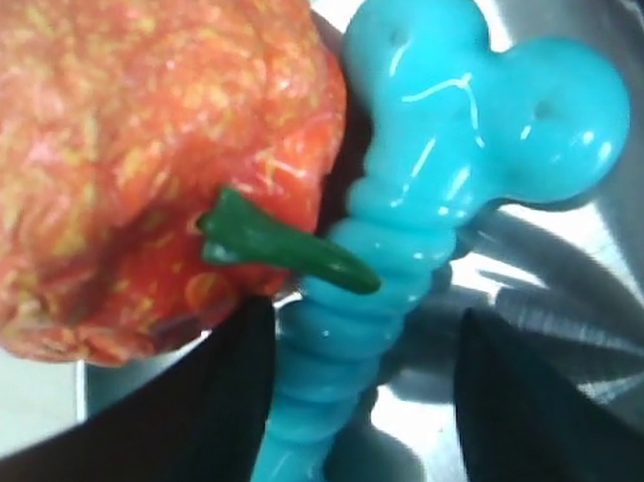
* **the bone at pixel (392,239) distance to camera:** 4.4 in
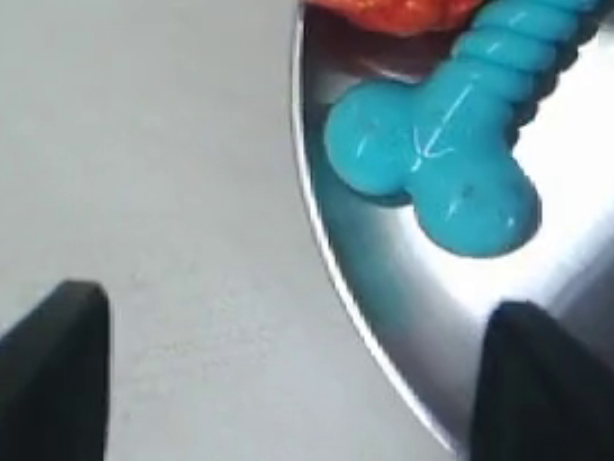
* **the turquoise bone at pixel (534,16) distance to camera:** 10.6 in
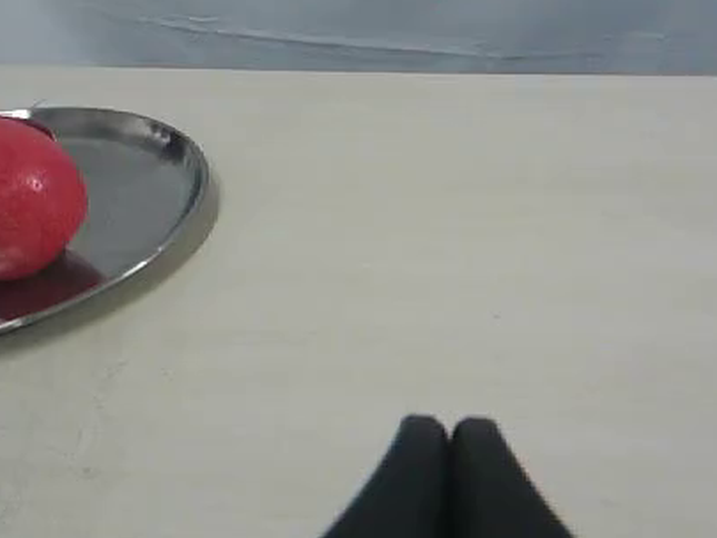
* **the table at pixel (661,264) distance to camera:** 17.2 in
